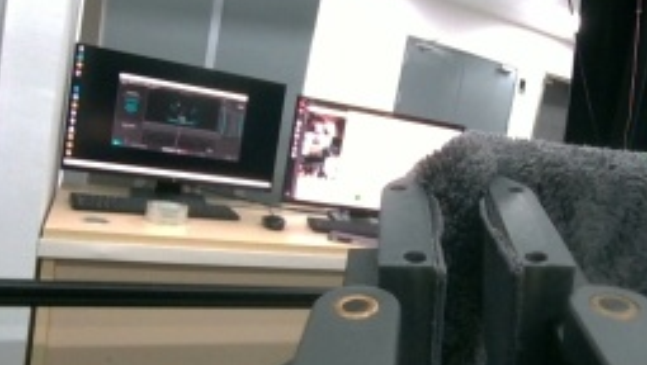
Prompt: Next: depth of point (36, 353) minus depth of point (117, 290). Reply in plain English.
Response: The depth of point (36, 353) exceeds that of point (117, 290) by 11.0 inches.

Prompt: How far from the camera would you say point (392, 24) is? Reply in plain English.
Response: The distance between the lens and point (392, 24) is 192.6 inches.

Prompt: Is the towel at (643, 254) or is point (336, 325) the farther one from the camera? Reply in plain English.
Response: Comparing the towel at (643, 254) with point (336, 325), the object at greater depth is the towel at (643, 254).

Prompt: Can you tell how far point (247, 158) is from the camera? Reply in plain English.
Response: Point (247, 158) appears at a camera distance of 72.5 inches.

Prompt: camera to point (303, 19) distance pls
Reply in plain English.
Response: Point (303, 19) sits 80.3 inches from the camera.

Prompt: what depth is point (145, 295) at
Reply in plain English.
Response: Relative to the camera, point (145, 295) sits at a depth of 41.7 inches.

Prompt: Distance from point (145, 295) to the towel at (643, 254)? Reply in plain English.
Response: The estimated distance from point (145, 295) to the towel at (643, 254) is 40.4 inches.

